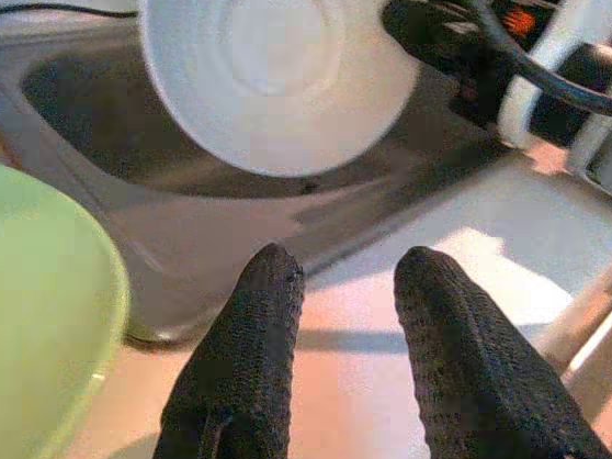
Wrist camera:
range to the spot at pixel <543, 224> (cm) = 21
real distance the spot at pixel <320, 230> to the spot at pixel <452, 405> (cm) = 12
the spot at pixel <320, 230> camera depth (cm) = 19
camera depth of the spot at pixel <580, 127> (cm) = 20
measured depth of the spot at pixel <25, 366> (cm) = 12
